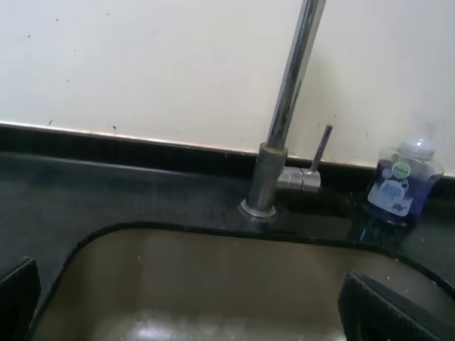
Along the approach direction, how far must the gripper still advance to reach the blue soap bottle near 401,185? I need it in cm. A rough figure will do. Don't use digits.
Thirty centimetres

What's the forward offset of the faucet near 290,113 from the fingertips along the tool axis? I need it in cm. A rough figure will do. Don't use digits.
Thirty-one centimetres

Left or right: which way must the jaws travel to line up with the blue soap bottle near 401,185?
Right

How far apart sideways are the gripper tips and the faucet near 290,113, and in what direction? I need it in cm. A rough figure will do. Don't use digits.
Right eleven centimetres

